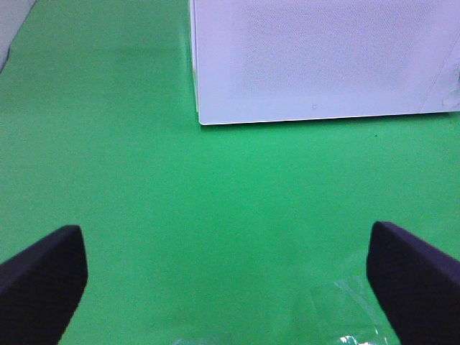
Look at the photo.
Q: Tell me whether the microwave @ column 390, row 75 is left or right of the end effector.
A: right
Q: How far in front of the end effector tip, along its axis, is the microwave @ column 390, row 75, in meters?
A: 0.39 meters
